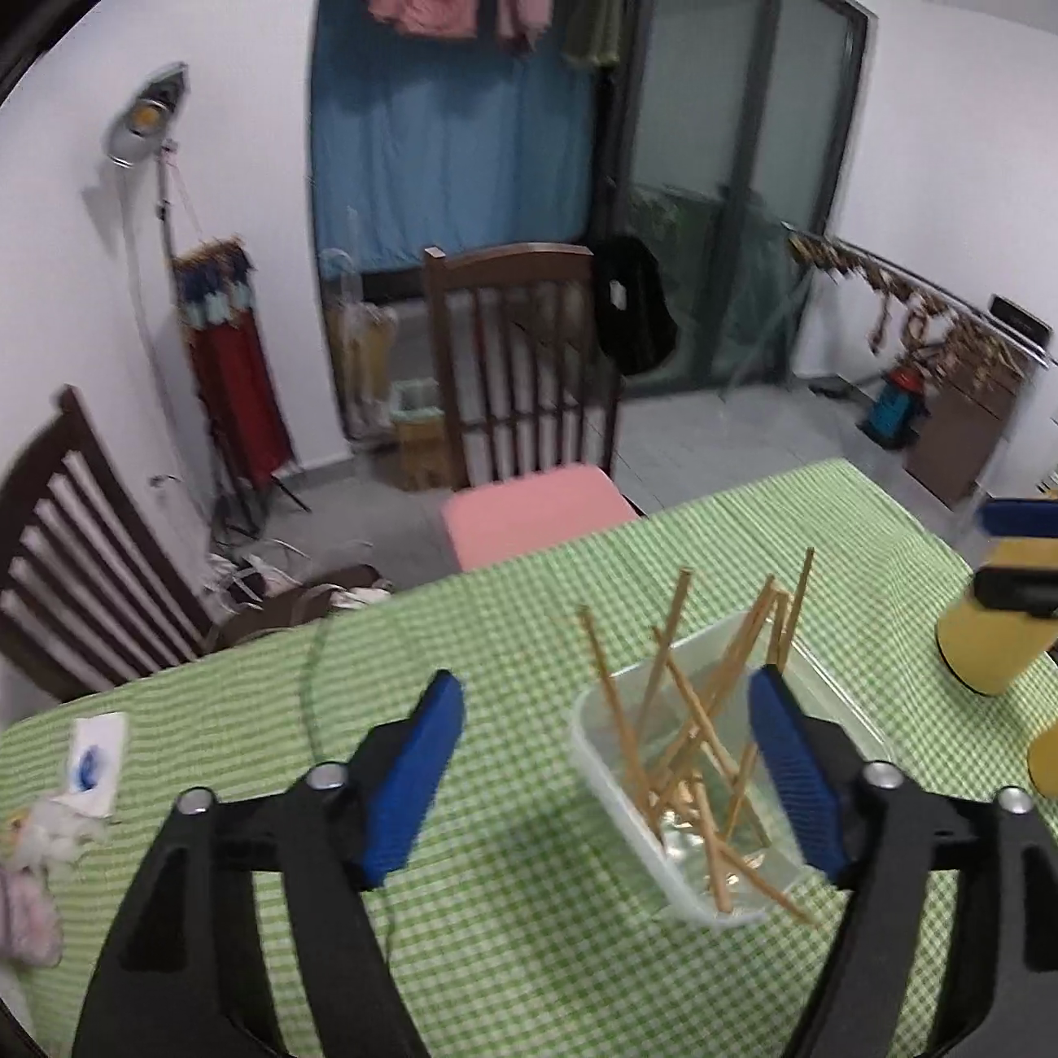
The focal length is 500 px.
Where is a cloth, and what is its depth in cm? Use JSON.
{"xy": [529, 942], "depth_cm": 28.8}
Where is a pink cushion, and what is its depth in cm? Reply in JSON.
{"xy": [507, 519], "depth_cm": 96.0}
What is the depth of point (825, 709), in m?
0.28
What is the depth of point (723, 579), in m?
0.56
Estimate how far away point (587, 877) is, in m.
0.33
